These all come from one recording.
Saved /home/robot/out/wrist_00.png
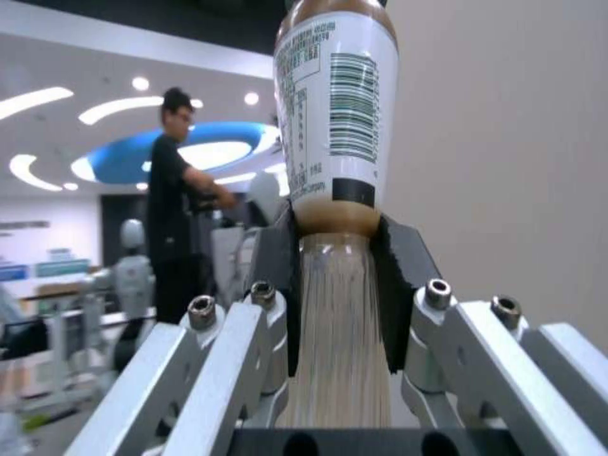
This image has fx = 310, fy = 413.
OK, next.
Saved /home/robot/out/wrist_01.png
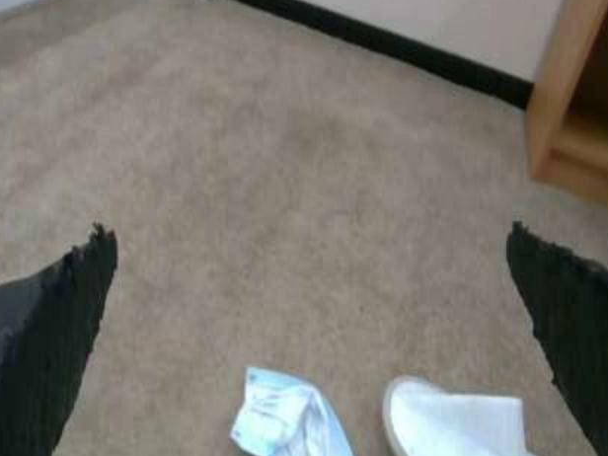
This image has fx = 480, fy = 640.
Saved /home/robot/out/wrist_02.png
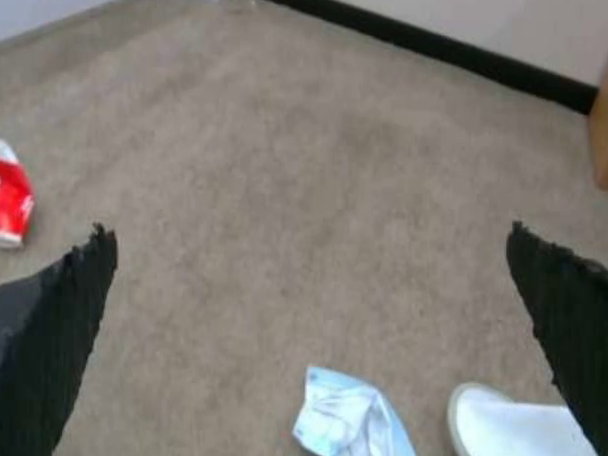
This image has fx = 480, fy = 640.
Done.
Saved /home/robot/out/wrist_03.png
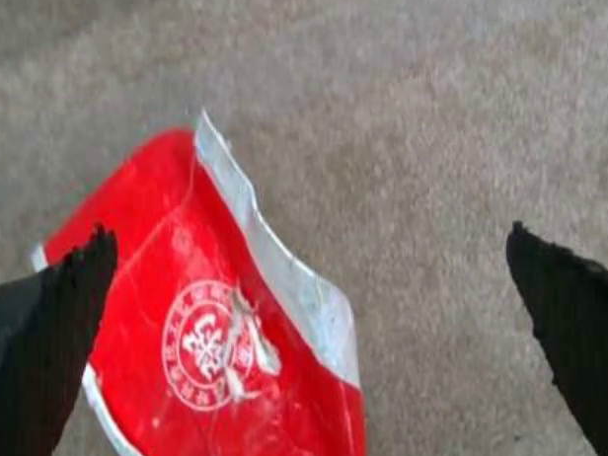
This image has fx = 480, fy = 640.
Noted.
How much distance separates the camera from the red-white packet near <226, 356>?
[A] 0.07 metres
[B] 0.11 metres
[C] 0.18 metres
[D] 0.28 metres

C

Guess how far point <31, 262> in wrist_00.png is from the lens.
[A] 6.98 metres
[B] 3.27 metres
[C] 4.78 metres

C

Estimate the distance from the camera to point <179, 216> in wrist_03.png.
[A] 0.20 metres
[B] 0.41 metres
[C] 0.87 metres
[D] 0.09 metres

A

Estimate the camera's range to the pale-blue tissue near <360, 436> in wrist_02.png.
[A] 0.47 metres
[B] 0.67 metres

A

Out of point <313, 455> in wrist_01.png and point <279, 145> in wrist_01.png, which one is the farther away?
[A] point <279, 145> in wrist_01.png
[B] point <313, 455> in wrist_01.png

A

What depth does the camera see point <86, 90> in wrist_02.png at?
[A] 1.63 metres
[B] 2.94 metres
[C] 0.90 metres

C

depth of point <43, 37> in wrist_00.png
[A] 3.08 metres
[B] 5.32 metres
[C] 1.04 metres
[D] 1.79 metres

A

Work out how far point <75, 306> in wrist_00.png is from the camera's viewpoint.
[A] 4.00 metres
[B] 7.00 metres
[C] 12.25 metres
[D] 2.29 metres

D

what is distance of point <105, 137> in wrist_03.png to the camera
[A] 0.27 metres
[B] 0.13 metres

A

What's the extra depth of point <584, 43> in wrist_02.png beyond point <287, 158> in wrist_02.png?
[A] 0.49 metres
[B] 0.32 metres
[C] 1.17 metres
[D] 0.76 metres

B

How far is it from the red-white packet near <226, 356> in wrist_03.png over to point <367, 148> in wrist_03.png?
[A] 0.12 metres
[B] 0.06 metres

A

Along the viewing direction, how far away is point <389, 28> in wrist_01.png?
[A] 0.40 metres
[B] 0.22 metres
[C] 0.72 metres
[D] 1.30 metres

D

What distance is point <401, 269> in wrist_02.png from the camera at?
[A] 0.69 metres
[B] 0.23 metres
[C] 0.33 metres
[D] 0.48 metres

A

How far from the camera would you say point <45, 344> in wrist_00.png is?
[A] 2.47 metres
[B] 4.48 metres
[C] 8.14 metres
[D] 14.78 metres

A

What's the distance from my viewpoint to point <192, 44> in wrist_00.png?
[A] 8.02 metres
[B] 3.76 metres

B

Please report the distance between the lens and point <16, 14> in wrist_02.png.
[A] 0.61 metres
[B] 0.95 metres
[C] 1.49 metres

B

